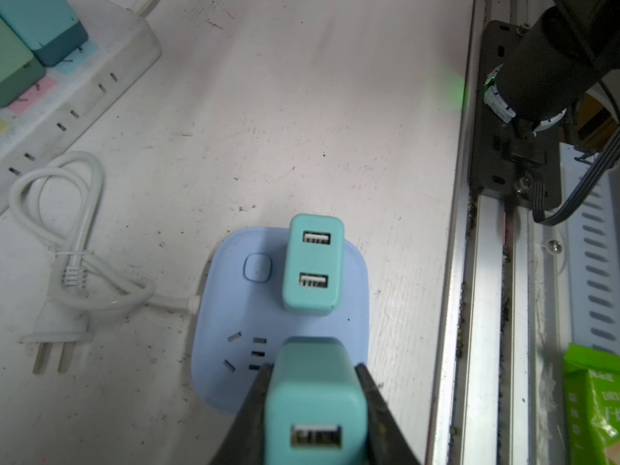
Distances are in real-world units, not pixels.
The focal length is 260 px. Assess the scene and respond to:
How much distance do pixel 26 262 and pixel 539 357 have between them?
35.7 centimetres

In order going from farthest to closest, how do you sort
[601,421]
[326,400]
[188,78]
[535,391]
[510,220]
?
[188,78] → [510,220] → [535,391] → [601,421] → [326,400]

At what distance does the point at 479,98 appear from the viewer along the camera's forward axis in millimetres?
243

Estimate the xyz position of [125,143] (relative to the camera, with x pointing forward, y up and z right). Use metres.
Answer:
(0.215, 0.068, -0.152)

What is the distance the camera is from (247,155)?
0.22 m

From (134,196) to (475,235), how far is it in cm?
27.0

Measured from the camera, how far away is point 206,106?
23.1cm

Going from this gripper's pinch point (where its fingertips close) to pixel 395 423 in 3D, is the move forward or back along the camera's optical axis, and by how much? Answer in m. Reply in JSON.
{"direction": "back", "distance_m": 0.027}

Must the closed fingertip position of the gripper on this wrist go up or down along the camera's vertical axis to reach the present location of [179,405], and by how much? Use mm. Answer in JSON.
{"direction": "down", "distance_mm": 49}

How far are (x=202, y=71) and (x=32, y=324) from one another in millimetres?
223

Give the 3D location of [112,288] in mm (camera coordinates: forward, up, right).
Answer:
(180, -35, -134)

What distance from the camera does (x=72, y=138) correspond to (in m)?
0.21

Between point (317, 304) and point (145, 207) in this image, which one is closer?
point (317, 304)

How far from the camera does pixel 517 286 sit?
196 mm

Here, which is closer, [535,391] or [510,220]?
[535,391]

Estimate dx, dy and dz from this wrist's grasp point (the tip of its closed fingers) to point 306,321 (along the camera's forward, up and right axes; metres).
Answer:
(0.055, 0.002, -0.002)

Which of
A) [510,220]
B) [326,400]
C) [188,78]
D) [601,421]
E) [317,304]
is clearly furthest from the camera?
[188,78]

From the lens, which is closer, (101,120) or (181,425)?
(181,425)

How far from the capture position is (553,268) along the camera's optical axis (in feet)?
0.65

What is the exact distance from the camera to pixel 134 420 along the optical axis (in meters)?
0.16

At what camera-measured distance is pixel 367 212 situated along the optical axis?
0.681 ft

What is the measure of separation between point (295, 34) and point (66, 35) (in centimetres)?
18.9

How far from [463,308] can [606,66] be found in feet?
0.57

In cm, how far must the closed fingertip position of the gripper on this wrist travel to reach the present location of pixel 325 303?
2.8

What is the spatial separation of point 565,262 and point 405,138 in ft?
0.50

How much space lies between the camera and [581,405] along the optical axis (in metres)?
0.16

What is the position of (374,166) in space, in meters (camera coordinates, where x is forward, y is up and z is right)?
(0.221, 0.053, 0.055)
